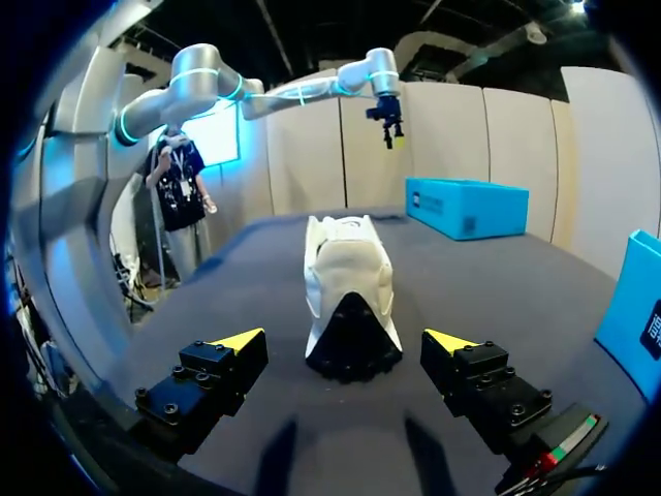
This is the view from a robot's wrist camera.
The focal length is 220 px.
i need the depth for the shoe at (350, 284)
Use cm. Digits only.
15.6
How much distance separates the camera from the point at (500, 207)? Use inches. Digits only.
18.6
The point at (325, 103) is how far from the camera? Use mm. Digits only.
1482
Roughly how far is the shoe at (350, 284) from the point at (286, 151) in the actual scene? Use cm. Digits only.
195.5
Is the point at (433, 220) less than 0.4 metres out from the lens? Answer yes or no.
No
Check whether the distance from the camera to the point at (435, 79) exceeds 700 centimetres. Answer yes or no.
No
